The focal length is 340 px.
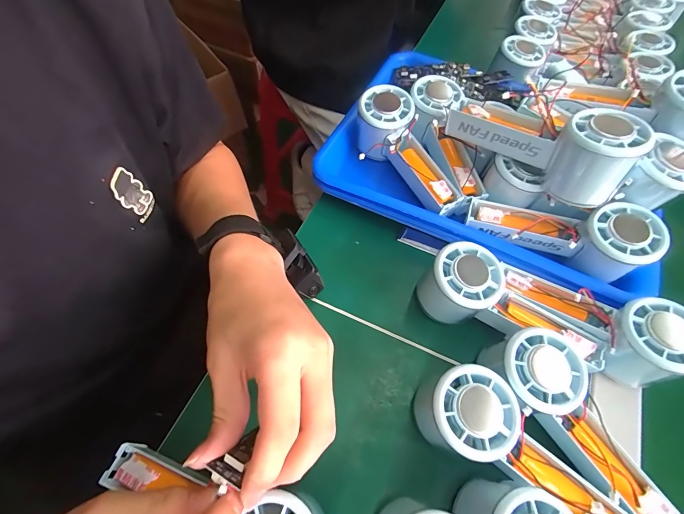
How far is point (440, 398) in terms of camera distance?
0.751ft

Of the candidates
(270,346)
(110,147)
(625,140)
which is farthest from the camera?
(625,140)

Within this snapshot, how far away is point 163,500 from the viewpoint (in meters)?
0.173

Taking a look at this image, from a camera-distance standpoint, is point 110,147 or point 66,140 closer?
point 66,140

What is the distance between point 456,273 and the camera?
0.270 meters

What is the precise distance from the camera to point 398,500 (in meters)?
0.239

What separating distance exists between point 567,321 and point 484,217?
0.112 meters

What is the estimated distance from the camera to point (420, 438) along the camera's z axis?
0.867 feet

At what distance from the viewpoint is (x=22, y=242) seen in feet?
0.620

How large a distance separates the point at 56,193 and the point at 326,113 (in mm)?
512

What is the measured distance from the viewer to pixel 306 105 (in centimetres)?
66.2

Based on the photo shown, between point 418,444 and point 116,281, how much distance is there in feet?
0.863

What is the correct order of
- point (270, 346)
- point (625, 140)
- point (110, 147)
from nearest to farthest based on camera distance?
point (270, 346) < point (110, 147) < point (625, 140)

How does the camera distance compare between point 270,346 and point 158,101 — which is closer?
point 270,346

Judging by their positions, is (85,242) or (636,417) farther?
(636,417)

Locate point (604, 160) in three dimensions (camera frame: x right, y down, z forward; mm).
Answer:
(199, -73, 258)

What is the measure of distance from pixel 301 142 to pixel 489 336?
75.7cm

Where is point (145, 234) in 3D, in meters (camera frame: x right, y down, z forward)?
(-0.156, -0.018, 0.269)

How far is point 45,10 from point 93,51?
25 mm

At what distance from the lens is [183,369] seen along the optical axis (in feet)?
1.246

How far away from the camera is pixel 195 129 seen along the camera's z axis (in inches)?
12.55

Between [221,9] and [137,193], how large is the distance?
3.652 feet

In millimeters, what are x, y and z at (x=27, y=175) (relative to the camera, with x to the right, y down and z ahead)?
(-167, -43, 181)
